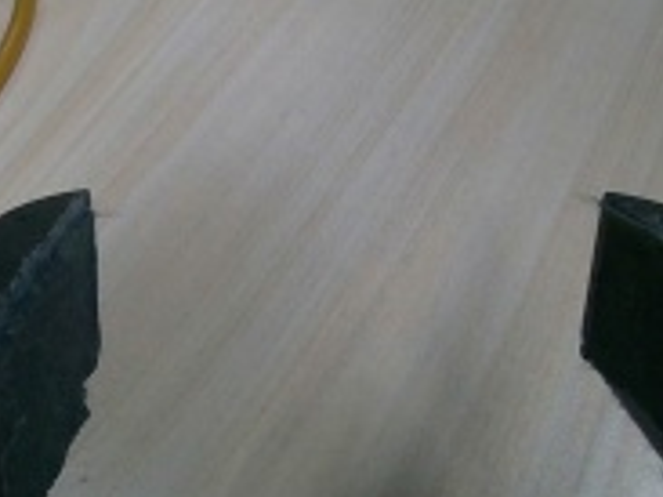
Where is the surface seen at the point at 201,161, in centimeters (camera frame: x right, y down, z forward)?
(-2.9, -2.0, 17.5)

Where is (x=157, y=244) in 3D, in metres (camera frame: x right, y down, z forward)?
(-0.037, -0.001, 0.164)

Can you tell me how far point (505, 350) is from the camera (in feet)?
0.51

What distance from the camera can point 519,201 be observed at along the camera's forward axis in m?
0.17

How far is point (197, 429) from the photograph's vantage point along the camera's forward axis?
14.5 cm

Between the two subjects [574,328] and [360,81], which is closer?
[574,328]

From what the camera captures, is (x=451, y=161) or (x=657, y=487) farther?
(x=451, y=161)

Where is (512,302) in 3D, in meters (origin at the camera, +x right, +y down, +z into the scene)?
(0.036, 0.011, 0.160)

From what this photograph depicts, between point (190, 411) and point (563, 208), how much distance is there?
8.8 centimetres

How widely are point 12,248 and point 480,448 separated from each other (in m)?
0.10

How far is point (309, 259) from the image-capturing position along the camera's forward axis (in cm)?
16.3

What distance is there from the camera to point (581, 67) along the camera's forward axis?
0.19 metres

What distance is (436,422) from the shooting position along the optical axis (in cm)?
14.7

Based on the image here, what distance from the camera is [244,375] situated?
150 millimetres

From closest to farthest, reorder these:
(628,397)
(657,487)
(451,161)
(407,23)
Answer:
1. (628,397)
2. (657,487)
3. (451,161)
4. (407,23)

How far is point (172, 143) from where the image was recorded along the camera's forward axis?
0.581ft

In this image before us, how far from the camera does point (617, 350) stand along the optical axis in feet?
0.32

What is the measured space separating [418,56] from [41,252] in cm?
13.1

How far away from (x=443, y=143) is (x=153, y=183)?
0.215ft

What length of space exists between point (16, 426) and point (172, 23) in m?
0.14

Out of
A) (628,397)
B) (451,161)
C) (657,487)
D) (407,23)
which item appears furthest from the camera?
(407,23)

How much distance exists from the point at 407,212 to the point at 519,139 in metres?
0.03

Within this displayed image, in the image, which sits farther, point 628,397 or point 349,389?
point 349,389
